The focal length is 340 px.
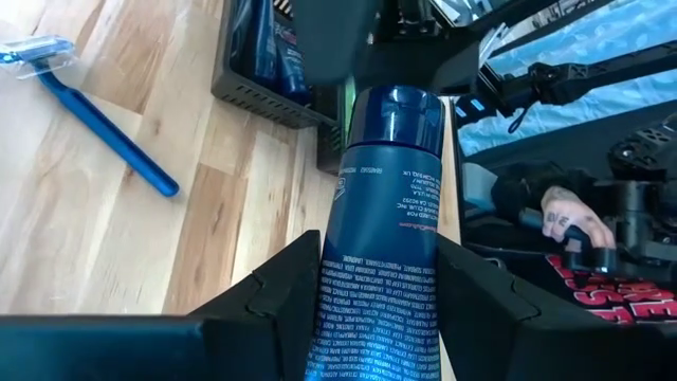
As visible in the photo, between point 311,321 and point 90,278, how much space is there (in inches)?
6.92

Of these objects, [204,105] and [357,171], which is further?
[204,105]

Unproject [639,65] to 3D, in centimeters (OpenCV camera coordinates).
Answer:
(69.0, -29.6, 78.2)

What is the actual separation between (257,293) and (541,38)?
2.777 metres

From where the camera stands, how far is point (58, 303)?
0.185 m

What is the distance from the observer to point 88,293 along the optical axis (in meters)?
0.195

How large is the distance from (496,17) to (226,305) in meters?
0.688

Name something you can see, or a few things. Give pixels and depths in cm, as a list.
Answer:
- dark blue bottle (383, 201): 9.1 cm
- blue razor (90, 116): 21.1 cm

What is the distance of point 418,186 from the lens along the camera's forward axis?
9.3cm

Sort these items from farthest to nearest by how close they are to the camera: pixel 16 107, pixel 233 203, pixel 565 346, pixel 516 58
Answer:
1. pixel 516 58
2. pixel 233 203
3. pixel 16 107
4. pixel 565 346

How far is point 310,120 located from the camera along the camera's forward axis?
295 millimetres

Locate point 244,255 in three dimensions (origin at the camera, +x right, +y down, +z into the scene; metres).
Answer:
(-0.075, 0.049, 0.269)

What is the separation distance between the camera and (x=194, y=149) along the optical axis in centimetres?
26.1

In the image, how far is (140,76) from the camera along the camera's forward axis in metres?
0.245

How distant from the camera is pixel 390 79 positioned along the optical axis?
156 mm

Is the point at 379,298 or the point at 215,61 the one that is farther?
the point at 215,61

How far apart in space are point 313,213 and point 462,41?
213 mm

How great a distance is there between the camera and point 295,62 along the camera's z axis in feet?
1.069
